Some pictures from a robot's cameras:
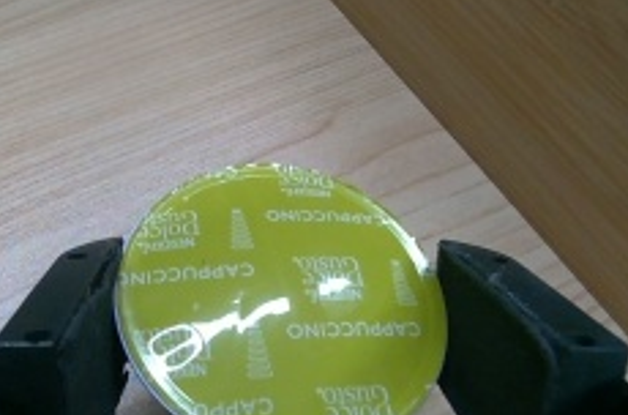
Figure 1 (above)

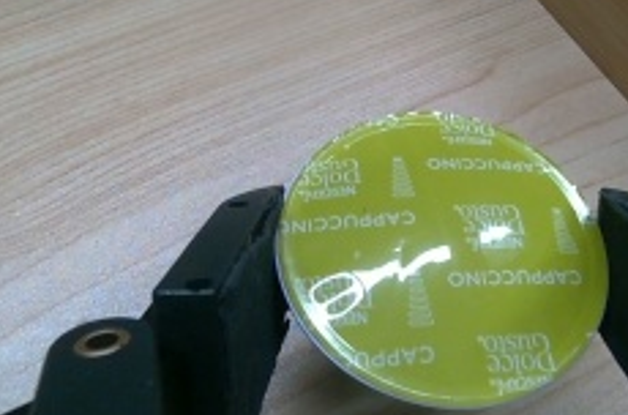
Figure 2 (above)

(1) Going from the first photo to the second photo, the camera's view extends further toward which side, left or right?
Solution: left
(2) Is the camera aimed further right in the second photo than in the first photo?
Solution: no
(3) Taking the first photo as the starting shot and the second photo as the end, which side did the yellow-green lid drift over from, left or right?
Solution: left
